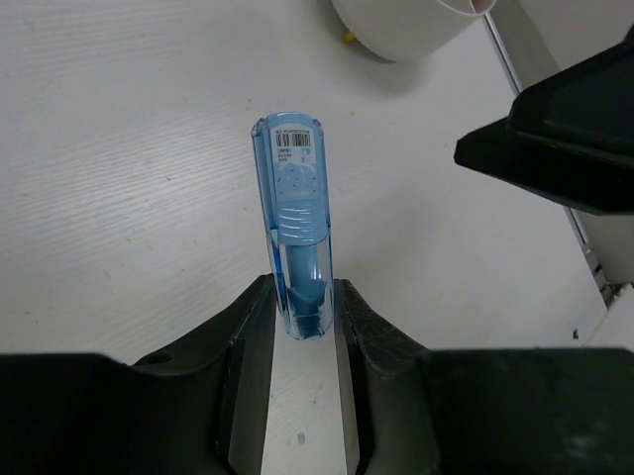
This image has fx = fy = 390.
Prompt: How distant is the spot at (203,138) from the white container located at (401,30)?
Response: Straight-line distance, the white container located at (401,30) to the spot at (203,138): 19.7 centimetres.

Prompt: Which of the spot at (44,207) or the white container located at (401,30) is the shorter distance from the camera?
Response: Between the white container located at (401,30) and the spot at (44,207), the nearer to the camera turns out to be the spot at (44,207).

Prompt: What's the depth to the spot at (203,138)?
Response: The camera is separated from the spot at (203,138) by 28.3 centimetres.

Prompt: Depth estimate for the spot at (556,137), please.
Response: The depth of the spot at (556,137) is 11.2 centimetres.

Prompt: Quick one: depth of the spot at (221,37)?
Response: The distance from the camera to the spot at (221,37) is 30.6 centimetres.

Prompt: Camera-to-spot at (431,168) range?
Response: The distance between the lens and the spot at (431,168) is 40.4 centimetres.

Prompt: What is the depth value of the spot at (24,30)?
Response: The distance from the camera to the spot at (24,30) is 23.7 centimetres.

Prompt: Please report the distance between the lens and the spot at (549,252).
Response: The z-distance from the camera to the spot at (549,252) is 49.1 centimetres.

